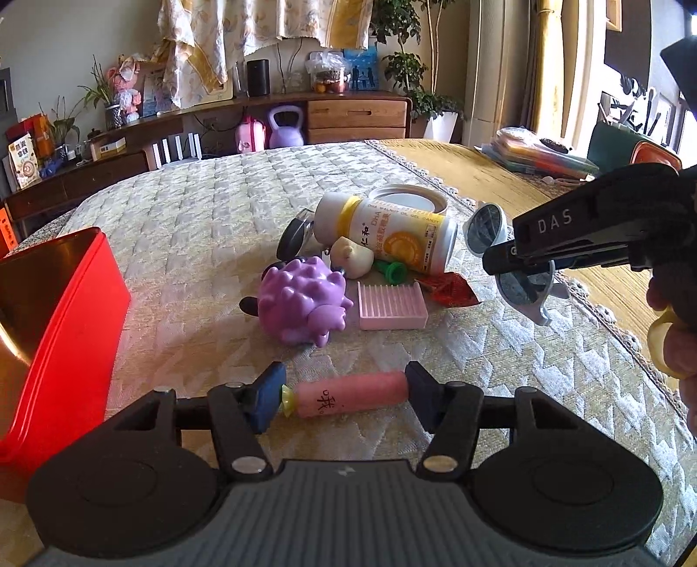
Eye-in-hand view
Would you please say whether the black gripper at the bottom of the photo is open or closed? Closed around an object
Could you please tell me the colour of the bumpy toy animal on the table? Purple
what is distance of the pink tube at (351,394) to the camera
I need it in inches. 5.7 in
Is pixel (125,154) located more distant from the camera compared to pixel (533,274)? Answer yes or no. Yes
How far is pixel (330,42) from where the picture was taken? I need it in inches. 53.4 in
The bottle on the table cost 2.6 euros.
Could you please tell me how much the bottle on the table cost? The bottle cost 2.6 euros.
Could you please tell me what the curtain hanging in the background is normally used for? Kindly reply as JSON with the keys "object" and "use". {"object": "curtain", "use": "covering a window to block light and give privacy"}
